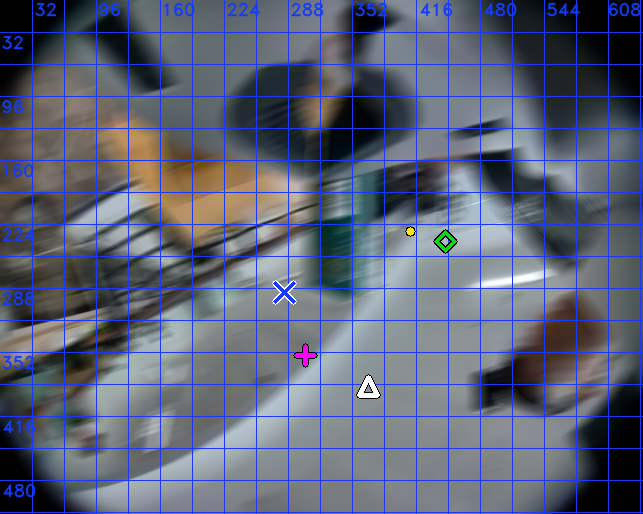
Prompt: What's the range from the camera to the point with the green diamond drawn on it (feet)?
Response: 10 ft.

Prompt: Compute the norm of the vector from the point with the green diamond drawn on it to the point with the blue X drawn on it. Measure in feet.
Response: 24 ft.

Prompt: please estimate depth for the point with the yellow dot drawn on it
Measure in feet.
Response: 12 ft.

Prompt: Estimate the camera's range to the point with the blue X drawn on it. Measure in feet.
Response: 26 ft.

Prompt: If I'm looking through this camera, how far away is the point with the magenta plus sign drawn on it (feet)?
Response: 5 ft.

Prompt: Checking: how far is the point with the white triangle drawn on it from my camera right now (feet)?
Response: 6 ft.

